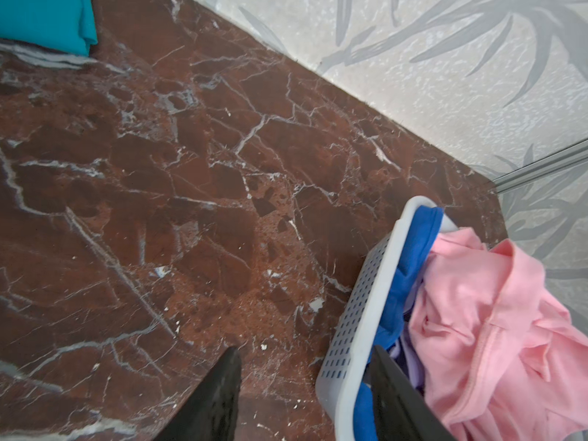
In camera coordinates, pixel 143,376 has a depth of 211 mm.
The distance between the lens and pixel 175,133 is 288 mm.
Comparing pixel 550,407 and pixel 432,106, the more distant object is pixel 432,106.
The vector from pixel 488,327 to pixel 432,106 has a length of 461 mm.
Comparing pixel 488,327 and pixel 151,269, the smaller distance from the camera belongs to pixel 488,327.
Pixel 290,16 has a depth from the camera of 399 mm.
